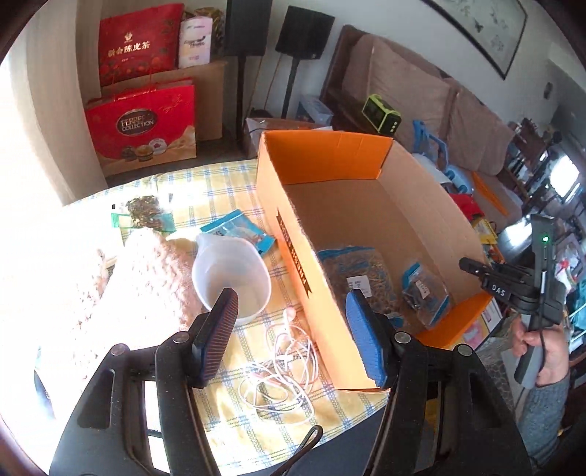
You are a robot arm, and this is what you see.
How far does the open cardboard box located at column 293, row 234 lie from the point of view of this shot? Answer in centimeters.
20.6 cm
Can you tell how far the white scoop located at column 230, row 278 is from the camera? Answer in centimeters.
23.2 cm
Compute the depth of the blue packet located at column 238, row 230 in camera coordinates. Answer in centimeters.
27.8 cm
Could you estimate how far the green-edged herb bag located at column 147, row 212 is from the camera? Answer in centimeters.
25.5 cm
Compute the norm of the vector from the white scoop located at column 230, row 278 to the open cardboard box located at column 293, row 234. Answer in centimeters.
8.4 cm
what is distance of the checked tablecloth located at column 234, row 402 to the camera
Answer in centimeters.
16.4 cm
